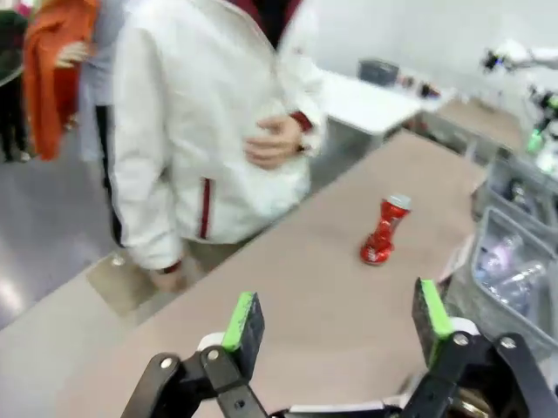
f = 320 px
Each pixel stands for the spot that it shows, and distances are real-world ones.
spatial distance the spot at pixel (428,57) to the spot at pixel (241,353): 3.54 m
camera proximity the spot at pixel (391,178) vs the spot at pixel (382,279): the spot at pixel (382,279)
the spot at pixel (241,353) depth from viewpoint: 0.10 m
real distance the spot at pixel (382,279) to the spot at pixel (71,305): 1.48 m
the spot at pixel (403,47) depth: 2.89 m
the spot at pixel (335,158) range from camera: 2.65 m
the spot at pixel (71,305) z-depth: 1.30 m
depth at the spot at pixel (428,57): 2.78 m
